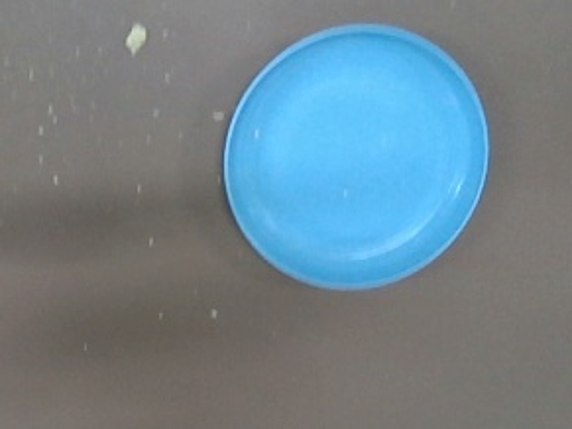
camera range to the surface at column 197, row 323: 24.5 in
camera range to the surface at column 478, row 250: 25.2 in
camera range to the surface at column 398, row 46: 22.5 in
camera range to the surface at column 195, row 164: 23.1 in
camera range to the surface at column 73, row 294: 23.6 in
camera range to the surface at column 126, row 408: 24.9 in
